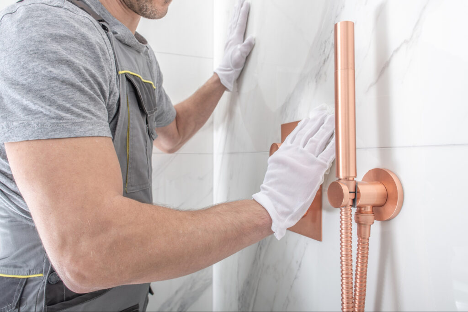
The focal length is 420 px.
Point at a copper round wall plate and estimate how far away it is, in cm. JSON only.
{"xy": [390, 192], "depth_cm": 50.6}
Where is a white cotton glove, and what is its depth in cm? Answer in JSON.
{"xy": [297, 171], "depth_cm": 57.2}
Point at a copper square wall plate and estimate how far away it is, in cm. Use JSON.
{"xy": [314, 209], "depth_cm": 65.0}
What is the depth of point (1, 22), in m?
0.56
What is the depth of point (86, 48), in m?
0.56
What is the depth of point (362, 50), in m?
0.55
